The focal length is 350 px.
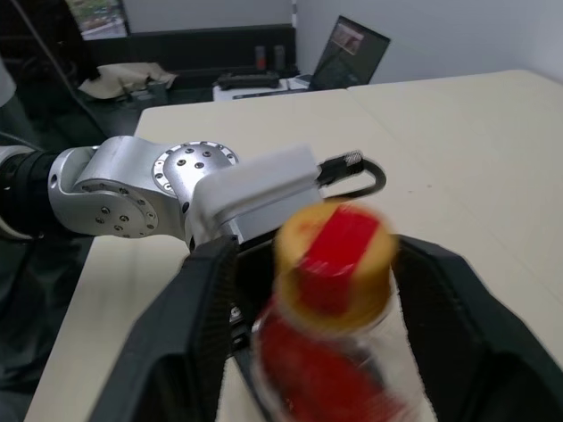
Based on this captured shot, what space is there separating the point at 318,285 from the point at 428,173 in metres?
0.397

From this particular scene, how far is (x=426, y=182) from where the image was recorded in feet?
1.378

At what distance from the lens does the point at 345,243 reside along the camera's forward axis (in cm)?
8.7

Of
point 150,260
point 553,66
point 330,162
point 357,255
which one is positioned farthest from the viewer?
point 553,66

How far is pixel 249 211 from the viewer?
0.135 meters

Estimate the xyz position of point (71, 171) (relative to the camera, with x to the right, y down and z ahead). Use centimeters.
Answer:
(-14.0, -2.6, 23.2)

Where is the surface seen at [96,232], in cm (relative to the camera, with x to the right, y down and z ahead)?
(-13.1, 1.5, 24.7)

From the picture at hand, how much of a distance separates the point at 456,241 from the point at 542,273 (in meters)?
0.071

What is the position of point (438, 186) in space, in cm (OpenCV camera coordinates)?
(18.4, -2.9, 41.2)

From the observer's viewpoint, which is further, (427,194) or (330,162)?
(427,194)

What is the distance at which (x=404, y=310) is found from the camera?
3.62 inches

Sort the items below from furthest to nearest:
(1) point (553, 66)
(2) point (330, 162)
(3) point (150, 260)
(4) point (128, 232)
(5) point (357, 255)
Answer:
(1) point (553, 66) → (3) point (150, 260) → (4) point (128, 232) → (2) point (330, 162) → (5) point (357, 255)

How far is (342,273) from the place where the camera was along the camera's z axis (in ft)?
0.262

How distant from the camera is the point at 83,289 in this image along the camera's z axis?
1.026ft

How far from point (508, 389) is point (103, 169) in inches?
8.88

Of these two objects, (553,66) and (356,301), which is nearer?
(356,301)

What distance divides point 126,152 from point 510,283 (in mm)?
320

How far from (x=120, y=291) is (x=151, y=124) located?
14.65 inches

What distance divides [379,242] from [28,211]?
25.2 cm

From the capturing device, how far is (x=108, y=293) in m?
0.308

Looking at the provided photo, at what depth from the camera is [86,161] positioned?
0.242 metres

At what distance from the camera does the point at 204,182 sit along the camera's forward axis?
0.138m
